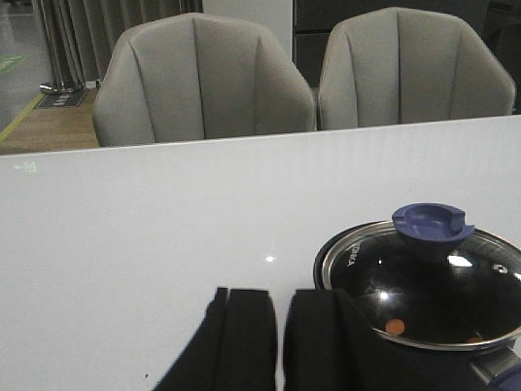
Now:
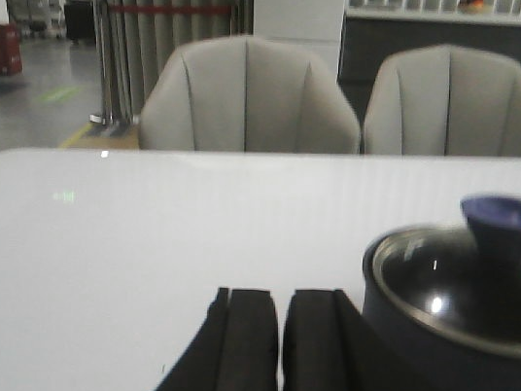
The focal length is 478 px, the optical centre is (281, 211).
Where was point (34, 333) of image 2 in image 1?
[26, 357]
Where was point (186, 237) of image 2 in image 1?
[155, 241]
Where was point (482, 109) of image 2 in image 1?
[431, 67]
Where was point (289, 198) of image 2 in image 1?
[250, 187]
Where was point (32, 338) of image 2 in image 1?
[25, 363]
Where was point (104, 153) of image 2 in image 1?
[66, 153]
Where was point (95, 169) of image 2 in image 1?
[57, 173]
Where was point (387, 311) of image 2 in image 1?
hidden
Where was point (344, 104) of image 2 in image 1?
[297, 76]
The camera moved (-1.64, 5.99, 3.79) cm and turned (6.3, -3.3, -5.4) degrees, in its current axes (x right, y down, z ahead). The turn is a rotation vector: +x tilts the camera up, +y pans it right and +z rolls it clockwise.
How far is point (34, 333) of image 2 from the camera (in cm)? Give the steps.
In image 1: (26, 357)
Lens distortion: small
Corrected for the turn = (26, 357) rotated by (-6.3, 3.3, 5.4) degrees = (37, 387)
Disparity in y = 387 − 333 = 54 px
Pixels from centre = 387 − 211 = 176 px
Depth = (focal length × move down − pixels from centre × move ahead) / disparity = (478 × 5.99 − 176 × 3.79) / 54 = (2863.22 − 667.04) / 54 = 2196.18 / 54 = 40.7 cm
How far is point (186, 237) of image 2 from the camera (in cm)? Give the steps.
In image 1: (155, 241)
Lens distortion: small
Corrected for the turn = (155, 241) rotated by (-6.3, 3.3, 5.4) degrees = (178, 283)
Disparity in y = 283 − 237 = 46 px
Pixels from centre = 283 − 211 = 72 px
Depth = (focal length × move down − pixels from centre × move ahead) / disparity = (478 × 5.99 − 72 × 3.79) / 46 = (2863.22 − 272.88) / 46 = 2590.34 / 46 = 56.3 cm
